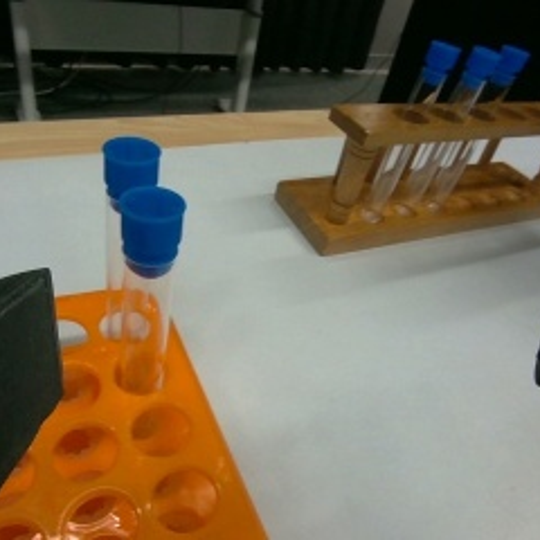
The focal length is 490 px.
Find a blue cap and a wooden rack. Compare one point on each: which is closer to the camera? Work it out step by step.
Blue cap: pixel (131, 151), depth ≈ 14.0 cm
Wooden rack: pixel (498, 196), depth ≈ 39.0 cm
Compare the depths: 14.0 < 39.0
Closer to the camera: blue cap
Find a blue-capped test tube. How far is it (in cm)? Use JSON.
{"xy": [442, 55], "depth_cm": 26.6}
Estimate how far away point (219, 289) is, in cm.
27.2
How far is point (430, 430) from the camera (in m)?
0.23
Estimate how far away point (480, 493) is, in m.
0.21
